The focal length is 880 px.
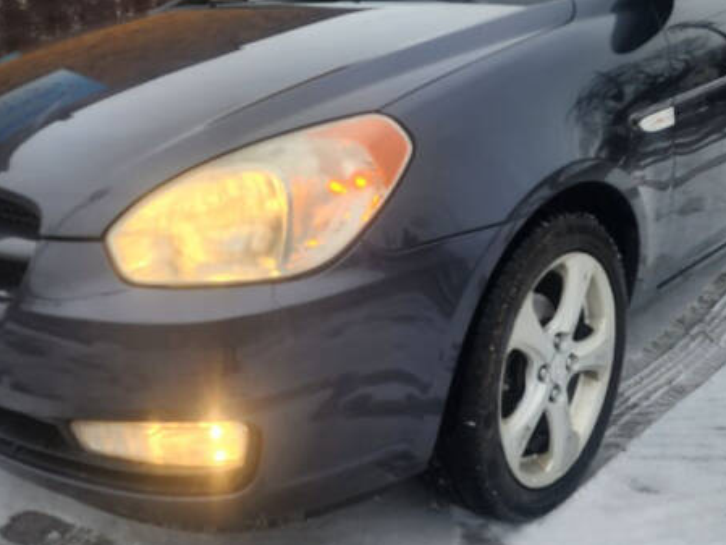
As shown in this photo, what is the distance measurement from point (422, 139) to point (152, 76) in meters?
0.64

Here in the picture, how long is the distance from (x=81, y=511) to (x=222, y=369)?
805 millimetres

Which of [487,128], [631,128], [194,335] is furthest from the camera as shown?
[631,128]

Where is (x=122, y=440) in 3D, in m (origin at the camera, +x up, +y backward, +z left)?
(-0.27, -1.43, 0.39)

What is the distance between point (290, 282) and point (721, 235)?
1579mm

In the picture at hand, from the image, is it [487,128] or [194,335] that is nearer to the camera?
[194,335]

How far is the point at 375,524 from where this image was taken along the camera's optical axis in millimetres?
1892

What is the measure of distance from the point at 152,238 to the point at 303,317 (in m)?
0.27

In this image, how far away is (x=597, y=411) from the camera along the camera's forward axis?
202 cm

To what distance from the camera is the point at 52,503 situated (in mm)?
1941

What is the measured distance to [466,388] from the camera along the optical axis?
1.61m

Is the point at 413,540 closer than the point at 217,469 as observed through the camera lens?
No

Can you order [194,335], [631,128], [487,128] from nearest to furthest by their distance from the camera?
[194,335] < [487,128] < [631,128]

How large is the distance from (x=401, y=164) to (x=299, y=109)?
0.20 meters

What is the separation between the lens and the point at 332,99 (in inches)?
59.6

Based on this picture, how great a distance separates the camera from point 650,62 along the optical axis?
78.1 inches

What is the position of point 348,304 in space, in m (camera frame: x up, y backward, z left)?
(-0.05, -1.38, 0.02)

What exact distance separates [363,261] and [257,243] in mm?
167

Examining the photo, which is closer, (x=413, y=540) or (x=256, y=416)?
(x=256, y=416)

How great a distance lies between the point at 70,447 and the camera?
1.49 meters

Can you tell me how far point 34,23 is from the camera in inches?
315

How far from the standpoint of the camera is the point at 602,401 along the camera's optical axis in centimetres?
202

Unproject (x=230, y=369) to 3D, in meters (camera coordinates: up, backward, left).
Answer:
(-0.15, -1.33, 0.20)
